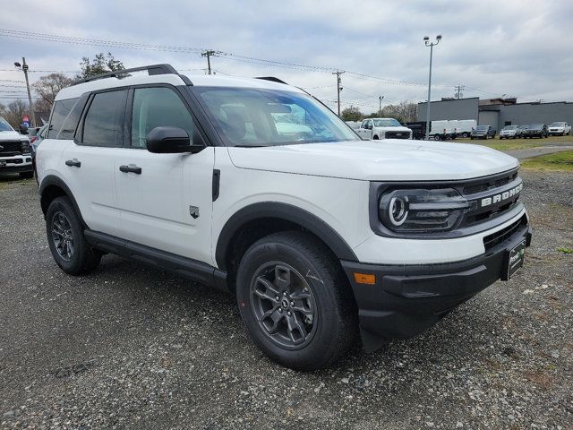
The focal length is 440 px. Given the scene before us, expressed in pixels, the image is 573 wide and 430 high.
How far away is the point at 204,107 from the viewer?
3.09 metres

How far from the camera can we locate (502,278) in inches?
99.1

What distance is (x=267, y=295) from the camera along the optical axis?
2.77m

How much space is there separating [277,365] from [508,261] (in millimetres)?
1515

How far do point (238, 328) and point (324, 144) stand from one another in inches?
59.7

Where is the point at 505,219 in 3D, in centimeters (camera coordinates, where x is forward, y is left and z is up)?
(261, -130, -3)

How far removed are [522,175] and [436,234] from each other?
37.9 feet

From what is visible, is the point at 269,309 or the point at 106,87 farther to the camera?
the point at 106,87

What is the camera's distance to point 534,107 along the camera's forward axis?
223 ft

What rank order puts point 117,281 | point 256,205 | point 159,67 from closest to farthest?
point 256,205 → point 159,67 → point 117,281

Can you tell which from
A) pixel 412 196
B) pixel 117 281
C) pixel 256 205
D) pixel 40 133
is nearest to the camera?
pixel 412 196

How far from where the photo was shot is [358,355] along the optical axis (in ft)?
9.62

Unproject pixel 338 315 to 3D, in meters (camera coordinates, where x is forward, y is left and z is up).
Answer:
(2.40, -0.29, -0.55)

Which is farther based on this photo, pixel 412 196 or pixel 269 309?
pixel 269 309

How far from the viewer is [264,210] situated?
259 cm

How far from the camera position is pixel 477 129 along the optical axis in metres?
46.8

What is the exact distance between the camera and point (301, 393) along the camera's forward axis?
2.54 meters

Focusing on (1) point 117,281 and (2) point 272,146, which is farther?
(1) point 117,281

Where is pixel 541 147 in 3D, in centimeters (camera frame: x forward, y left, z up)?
(2881, -1665, 442)

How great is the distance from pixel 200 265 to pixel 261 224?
2.00 ft

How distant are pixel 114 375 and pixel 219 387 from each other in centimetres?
69

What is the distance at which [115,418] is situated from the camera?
2348mm

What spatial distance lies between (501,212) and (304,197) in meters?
1.23
